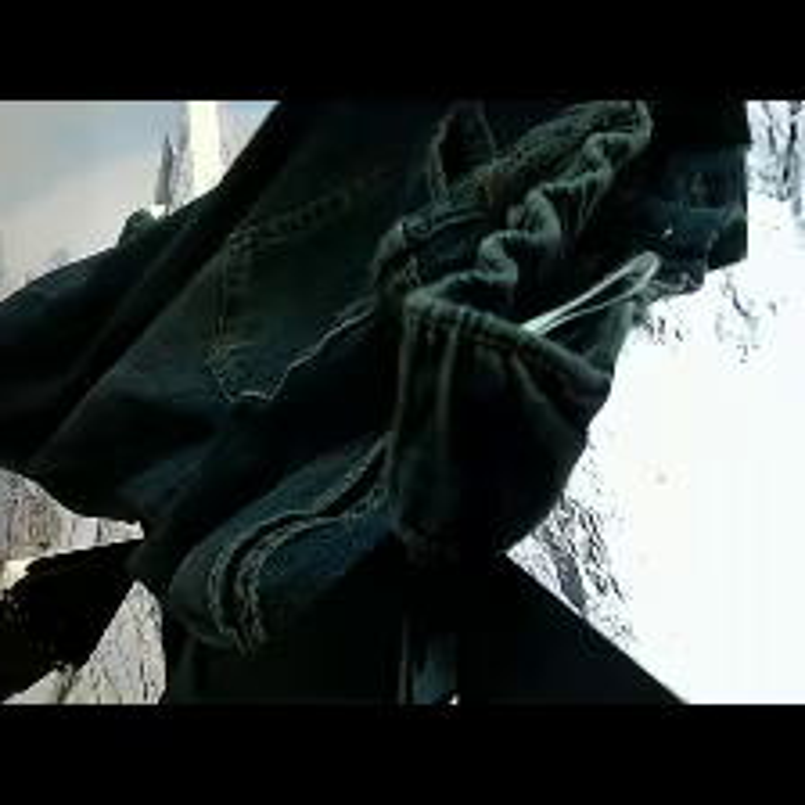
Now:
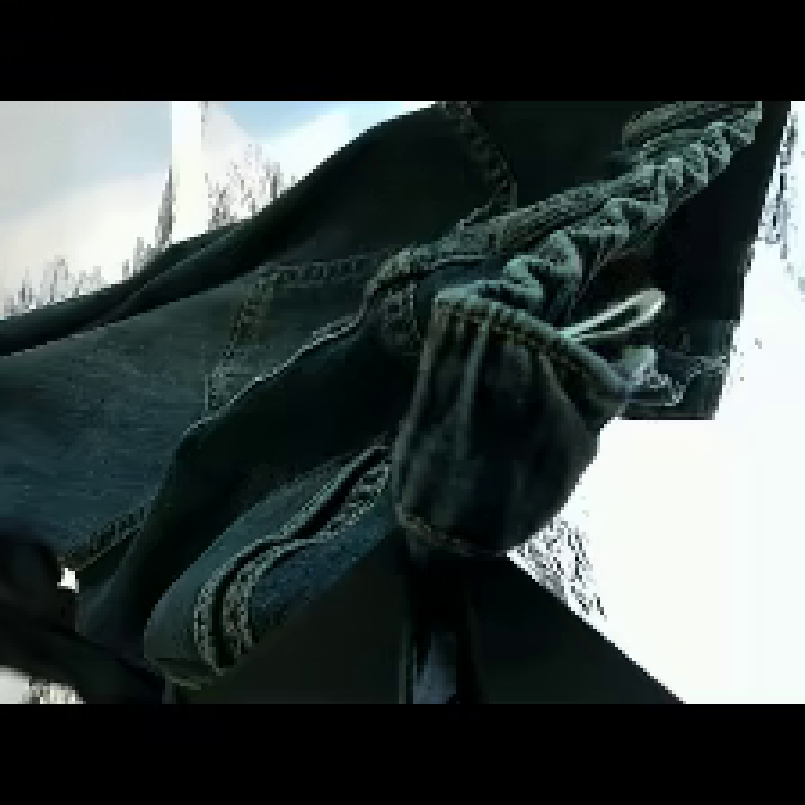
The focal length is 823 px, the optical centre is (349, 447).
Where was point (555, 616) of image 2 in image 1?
on the gripper
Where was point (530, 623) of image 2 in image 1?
on the gripper
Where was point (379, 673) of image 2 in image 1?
on the gripper
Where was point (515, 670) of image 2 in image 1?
on the gripper
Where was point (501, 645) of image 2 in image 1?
on the gripper
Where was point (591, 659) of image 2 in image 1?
on the gripper
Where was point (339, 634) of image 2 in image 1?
on the gripper
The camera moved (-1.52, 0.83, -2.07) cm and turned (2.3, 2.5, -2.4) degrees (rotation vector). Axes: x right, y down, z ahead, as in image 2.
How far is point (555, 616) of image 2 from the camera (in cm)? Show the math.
Match in image 1: it moves with the camera, so can't triangulate
Depth ≈ 12.1 cm
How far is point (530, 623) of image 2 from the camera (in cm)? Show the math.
Match in image 1: it moves with the camera, so can't triangulate
Depth ≈ 11.8 cm
